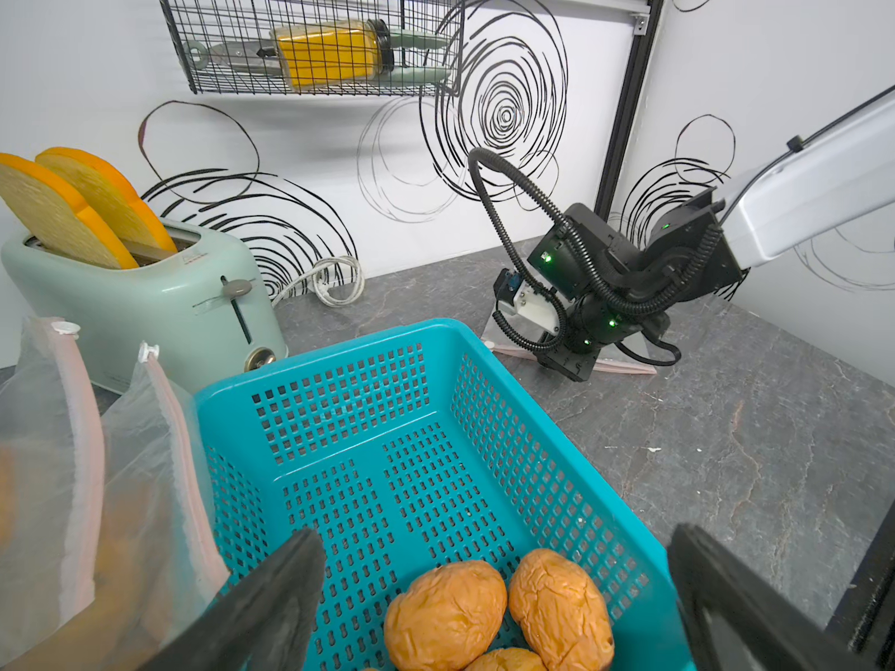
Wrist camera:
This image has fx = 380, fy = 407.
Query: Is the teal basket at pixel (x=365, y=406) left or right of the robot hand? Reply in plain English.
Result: Measured against the claw, the teal basket at pixel (x=365, y=406) lies left.
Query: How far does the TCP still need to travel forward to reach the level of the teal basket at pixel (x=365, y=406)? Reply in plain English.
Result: Depth-wise, along the approach, the teal basket at pixel (x=365, y=406) lies in front of the fingers by 26.6 centimeters.
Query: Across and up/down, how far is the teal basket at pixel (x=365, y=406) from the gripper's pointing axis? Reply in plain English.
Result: The alignment correction needed for the teal basket at pixel (x=365, y=406) in the end effector's frame is 13.6 centimeters left and 15.5 centimeters down.
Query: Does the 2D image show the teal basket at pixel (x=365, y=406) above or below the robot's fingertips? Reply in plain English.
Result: The teal basket at pixel (x=365, y=406) appears above the robot's fingertips in the 2D image.
